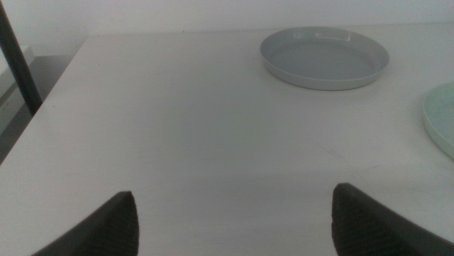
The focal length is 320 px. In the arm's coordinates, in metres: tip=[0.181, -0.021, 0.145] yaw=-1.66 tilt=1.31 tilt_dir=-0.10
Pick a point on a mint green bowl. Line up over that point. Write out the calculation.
Mint green bowl: at (442, 118)
Spot straight below the gripper: below the picture
Error right in the picture ≈ 0.249 m
Error up in the picture ≈ 0.228 m
Picture right, in the arm's axes = (cos(yaw), sin(yaw)) = (cos(-1.66), sin(-1.66)) = (-0.089, -0.996)
Picture up, in the arm's axes = (-sin(yaw), cos(yaw)) = (0.996, -0.089)
Move = error right × picture right + error up × picture up = 0.249 × (-0.089, -0.996) + 0.228 × (0.996, -0.089) = (0.205, -0.268) m
Target = tip + move = (0.181, -0.021) + (0.205, -0.268) = (0.386, -0.289) m
Length of the move = √(0.205² + (-0.268)²) = 0.337 m
Lined up before moving (within 0.02 m)? 0.337 ≥ 0.02, so no
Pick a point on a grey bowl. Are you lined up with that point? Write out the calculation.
Grey bowl: at (324, 57)
Spot straight below the gripper: below the picture
Error right in the picture ≈ 0.152 m
Error up in the picture ≈ 0.389 m
Picture right, in the arm's axes = (cos(yaw), sin(yaw)) = (cos(-1.66), sin(-1.66)) = (-0.089, -0.996)
Picture up, in the arm's axes = (-sin(yaw), cos(yaw)) = (0.996, -0.089)
Move = error right × picture right + error up × picture up = 0.152 × (-0.089, -0.996) + 0.389 × (0.996, -0.089) = (0.374, -0.186) m
Target = tip + move = (0.181, -0.021) + (0.374, -0.186) = (0.555, -0.207) m
Length of the move = √(0.374² + (-0.186)²) = 0.418 m
Lined up (within 0.02 m)? 0.418 ≥ 0.02, so no
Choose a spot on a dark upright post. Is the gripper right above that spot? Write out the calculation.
Dark upright post: at (17, 60)
Spot straight below the gripper: below the picture
Error right in the picture ≈ -0.243 m
Error up in the picture ≈ 0.269 m
Picture right, in the arm's axes = (cos(yaw), sin(yaw)) = (cos(-1.66), sin(-1.66)) = (-0.089, -0.996)
Picture up, in the arm's axes = (-sin(yaw), cos(yaw)) = (0.996, -0.089)
Move = error right × picture right + error up × picture up = -0.243 × (-0.089, -0.996) + 0.269 × (0.996, -0.089) = (0.290, 0.218) m
Target = tip + move = (0.181, -0.021) + (0.290, 0.218) = (0.471, 0.197) m
Length of the move = √(0.290² + 0.218²) = 0.363 m
Lined up (within 0.02 m)? 0.363 ≥ 0.02, so no
